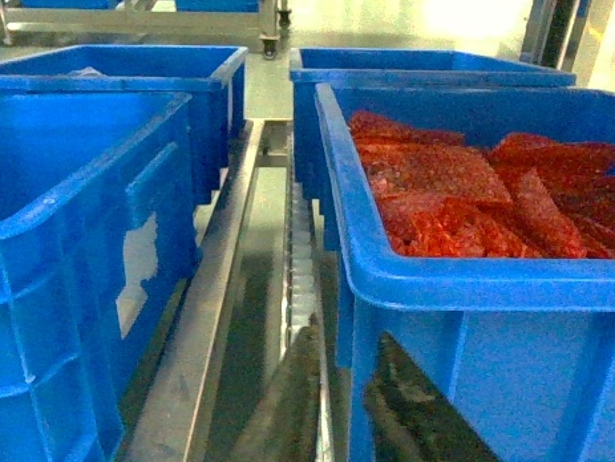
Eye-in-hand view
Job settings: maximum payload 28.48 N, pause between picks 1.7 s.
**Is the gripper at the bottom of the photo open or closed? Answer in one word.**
Open

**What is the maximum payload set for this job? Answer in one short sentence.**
The maximum payload is set to 28.48 N.

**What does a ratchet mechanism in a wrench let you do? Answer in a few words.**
Turn a fastener without repositioning the wrench

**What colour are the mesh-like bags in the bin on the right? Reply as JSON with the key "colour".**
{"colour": "red"}

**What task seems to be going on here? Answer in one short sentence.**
The robot seems to be moving red mesh-like bags between large bins.

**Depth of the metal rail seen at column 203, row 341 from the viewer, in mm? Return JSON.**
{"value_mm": 403}

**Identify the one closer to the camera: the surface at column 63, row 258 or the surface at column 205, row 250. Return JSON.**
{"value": "surface at column 63, row 258"}

